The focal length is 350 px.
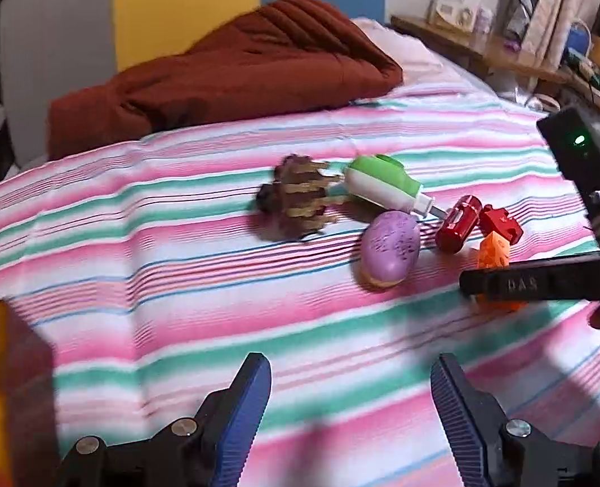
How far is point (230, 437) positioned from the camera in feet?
0.25

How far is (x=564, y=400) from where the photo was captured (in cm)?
16.6

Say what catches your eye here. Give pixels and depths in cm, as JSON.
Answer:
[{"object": "cluttered desk", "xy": [534, 65], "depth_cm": 83.0}, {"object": "dark red quilt", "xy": [245, 66], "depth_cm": 39.3}]

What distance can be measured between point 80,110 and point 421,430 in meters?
0.48

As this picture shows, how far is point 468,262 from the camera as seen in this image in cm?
25.9

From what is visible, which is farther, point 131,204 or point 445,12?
point 445,12

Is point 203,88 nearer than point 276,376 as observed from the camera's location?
No

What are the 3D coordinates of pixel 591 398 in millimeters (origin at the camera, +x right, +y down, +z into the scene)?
(205, 110, 163)

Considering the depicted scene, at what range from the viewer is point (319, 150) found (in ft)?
1.19

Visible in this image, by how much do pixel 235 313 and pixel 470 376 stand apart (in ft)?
0.51

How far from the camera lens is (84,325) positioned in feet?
0.68

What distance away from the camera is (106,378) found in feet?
0.60

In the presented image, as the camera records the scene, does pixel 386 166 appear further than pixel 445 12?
No

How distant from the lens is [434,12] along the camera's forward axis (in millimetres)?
951

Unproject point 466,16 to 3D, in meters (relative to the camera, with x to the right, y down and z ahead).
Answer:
(0.535, -0.809, 0.910)

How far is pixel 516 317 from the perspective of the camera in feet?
0.72

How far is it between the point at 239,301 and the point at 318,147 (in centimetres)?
20.9

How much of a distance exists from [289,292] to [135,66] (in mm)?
559
